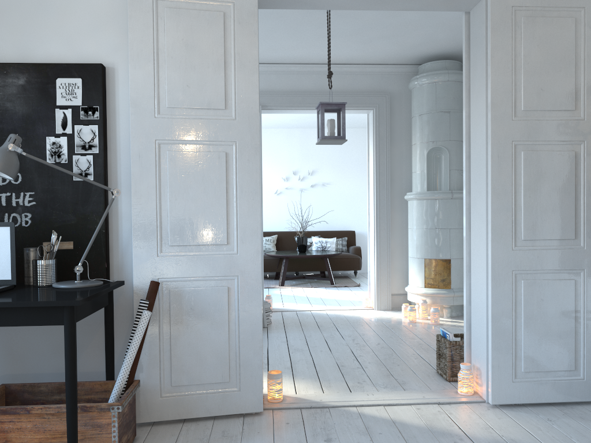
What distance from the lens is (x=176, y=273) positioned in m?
2.68

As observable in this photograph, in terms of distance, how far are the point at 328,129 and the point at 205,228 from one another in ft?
6.14

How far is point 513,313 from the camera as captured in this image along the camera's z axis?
285cm

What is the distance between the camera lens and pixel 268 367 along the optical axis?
378 centimetres

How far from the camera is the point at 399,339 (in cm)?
450

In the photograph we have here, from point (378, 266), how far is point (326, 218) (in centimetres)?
407

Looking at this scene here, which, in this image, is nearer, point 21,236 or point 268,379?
point 21,236

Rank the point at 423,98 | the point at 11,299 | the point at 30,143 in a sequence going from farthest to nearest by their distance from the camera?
the point at 423,98, the point at 30,143, the point at 11,299

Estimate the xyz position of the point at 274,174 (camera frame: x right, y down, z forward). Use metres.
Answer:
(-0.40, -1.08, 9.83)

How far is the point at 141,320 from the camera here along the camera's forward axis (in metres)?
2.42

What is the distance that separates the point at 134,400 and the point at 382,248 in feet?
12.8

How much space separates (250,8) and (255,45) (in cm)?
20

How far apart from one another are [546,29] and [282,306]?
14.2 ft

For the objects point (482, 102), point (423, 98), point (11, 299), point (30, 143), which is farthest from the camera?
point (423, 98)

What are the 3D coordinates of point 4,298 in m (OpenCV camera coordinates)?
(-1.19, 0.28, 2.10)

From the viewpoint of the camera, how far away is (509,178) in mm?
2831

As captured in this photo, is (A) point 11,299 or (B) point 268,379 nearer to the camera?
(A) point 11,299

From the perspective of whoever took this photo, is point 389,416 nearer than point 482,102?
Yes

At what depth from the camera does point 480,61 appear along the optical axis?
2.96 metres

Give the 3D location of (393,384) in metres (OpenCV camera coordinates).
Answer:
(0.63, 0.99, 3.28)

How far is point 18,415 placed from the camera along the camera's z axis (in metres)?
2.20

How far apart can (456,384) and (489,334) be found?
575 mm

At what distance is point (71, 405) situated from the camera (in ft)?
6.82
